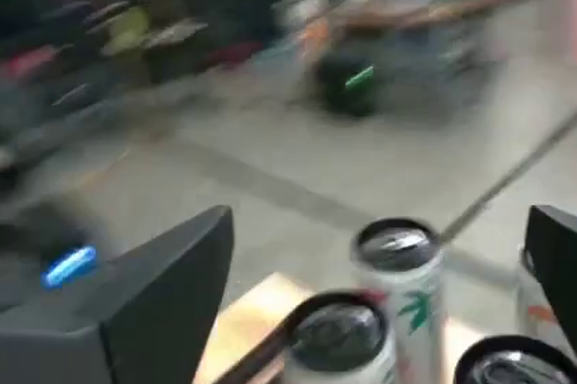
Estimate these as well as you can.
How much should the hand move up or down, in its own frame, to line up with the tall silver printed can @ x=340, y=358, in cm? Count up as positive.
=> -11.0
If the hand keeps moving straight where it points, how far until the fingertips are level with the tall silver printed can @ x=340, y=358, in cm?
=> 6.9
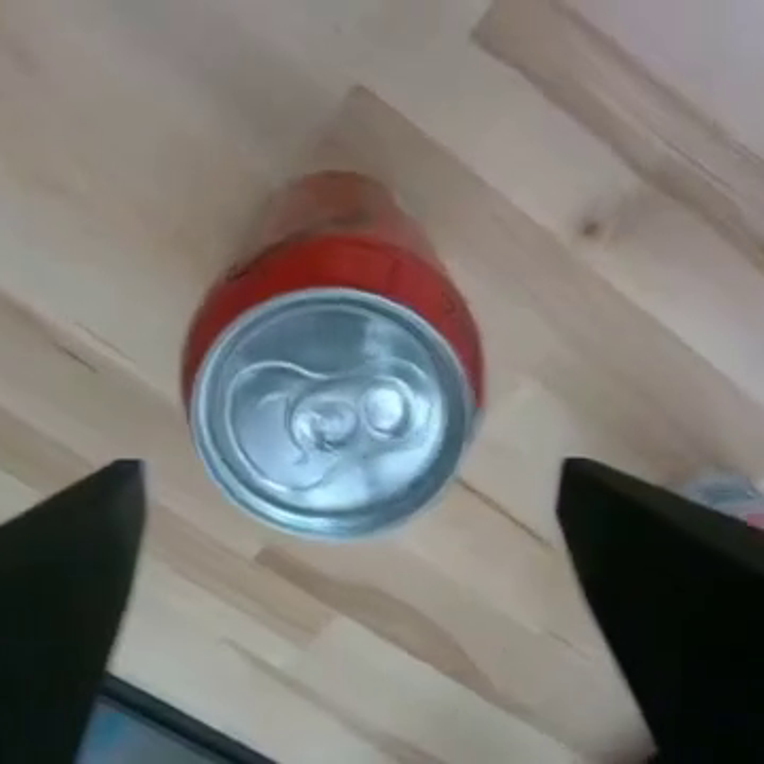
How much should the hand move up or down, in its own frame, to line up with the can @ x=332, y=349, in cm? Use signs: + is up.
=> +1.5
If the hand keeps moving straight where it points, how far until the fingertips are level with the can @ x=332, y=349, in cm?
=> 2.7
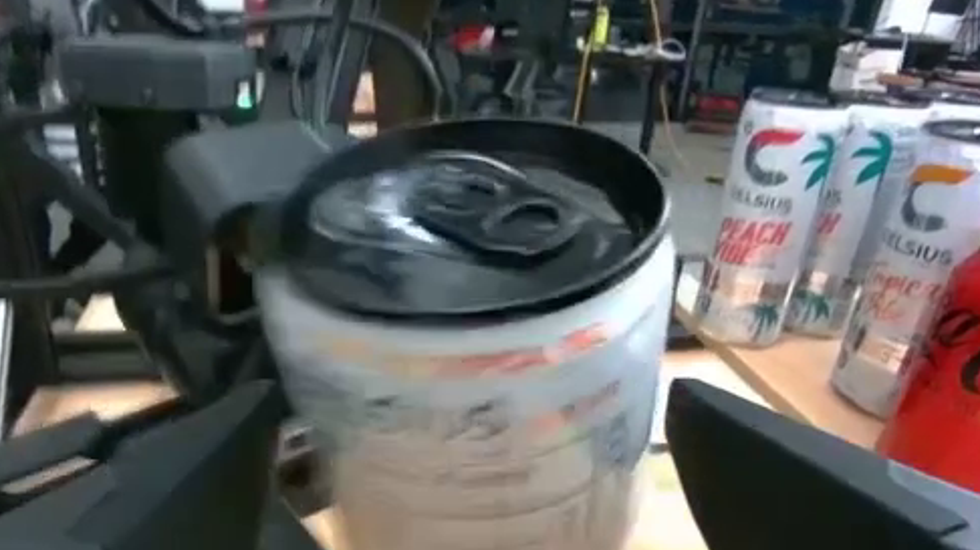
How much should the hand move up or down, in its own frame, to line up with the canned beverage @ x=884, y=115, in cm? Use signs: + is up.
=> +2.5
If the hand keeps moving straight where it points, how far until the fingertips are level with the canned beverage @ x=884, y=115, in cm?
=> 29.9
